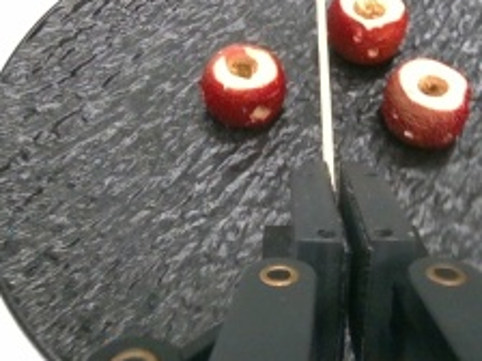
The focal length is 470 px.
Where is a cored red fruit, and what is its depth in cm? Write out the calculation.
Location: (424, 108)
Opposite edges: (412, 145), (439, 63)
Span in pixels = sqrt((439 - 412)^2 + (145 - 63)^2) = 86 px
True span ≈ 3.0 cm
Depth = focal length * true span / span in pixels = 470 * 3.0 / 86 = 16.4 cm
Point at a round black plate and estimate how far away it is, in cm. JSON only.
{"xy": [130, 194], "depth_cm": 14.2}
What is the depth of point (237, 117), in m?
0.16
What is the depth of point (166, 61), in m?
0.17
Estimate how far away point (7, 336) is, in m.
0.13
